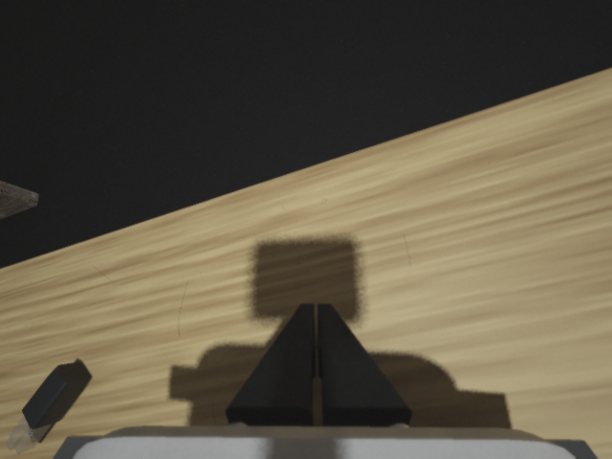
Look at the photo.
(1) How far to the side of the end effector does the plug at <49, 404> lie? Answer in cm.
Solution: 12.6 centimeters left.
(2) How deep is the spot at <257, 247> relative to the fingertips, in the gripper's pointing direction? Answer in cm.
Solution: Approx. 3.6 centimeters.
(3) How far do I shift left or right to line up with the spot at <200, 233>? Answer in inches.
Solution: 2.5 inches left.
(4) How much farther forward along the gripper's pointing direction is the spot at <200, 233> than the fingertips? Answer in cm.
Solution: Approx. 4.9 centimeters.
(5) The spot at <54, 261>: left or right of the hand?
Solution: Left.
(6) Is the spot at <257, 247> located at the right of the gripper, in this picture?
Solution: No.
